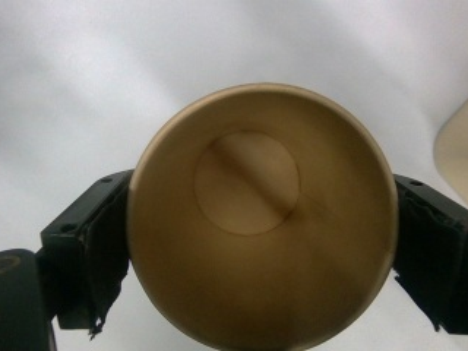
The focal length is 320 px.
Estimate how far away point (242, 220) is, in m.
0.163
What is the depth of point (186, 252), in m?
0.106
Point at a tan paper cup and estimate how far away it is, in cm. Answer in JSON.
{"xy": [258, 220], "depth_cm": 16.2}
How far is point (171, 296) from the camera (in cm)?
8.2
